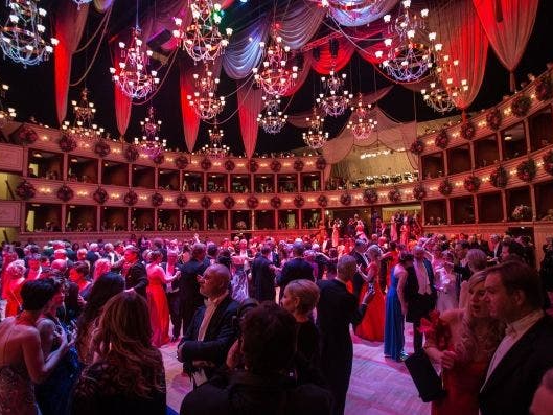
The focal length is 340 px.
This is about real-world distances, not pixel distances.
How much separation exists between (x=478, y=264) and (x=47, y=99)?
59.6ft

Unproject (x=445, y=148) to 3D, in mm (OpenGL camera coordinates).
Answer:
(8409, 2904, -16922)

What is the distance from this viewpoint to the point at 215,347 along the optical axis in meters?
2.16

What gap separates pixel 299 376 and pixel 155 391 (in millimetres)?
673

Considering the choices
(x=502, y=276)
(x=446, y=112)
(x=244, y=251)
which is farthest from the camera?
(x=446, y=112)

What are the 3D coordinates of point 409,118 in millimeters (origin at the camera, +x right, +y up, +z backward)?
(7157, 4785, -18387)

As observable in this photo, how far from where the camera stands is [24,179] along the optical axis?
1492cm

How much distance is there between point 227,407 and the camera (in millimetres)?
1168

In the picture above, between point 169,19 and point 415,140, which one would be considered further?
point 415,140

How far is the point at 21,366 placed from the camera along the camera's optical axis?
6.63 feet

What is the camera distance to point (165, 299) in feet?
18.8

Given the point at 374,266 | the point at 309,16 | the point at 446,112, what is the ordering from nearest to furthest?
the point at 374,266 → the point at 309,16 → the point at 446,112

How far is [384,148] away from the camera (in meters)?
21.0

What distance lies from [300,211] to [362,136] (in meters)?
9.85

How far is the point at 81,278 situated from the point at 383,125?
1753 centimetres

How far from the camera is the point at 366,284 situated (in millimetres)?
5557

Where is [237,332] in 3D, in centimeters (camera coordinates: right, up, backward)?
(-25, -80, -220)

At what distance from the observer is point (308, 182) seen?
24620mm

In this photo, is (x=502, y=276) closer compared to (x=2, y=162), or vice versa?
(x=502, y=276)

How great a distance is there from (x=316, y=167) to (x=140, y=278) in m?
18.7

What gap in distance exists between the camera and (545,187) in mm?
12982

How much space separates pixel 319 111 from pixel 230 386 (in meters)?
18.1

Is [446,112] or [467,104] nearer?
[467,104]
